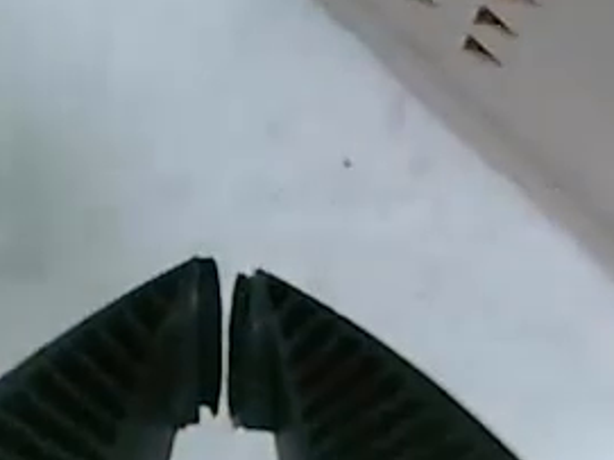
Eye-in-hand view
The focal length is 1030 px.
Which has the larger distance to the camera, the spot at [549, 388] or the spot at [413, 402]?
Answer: The spot at [549, 388].
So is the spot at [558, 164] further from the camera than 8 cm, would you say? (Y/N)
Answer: Y.
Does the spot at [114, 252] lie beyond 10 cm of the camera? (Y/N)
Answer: Y.
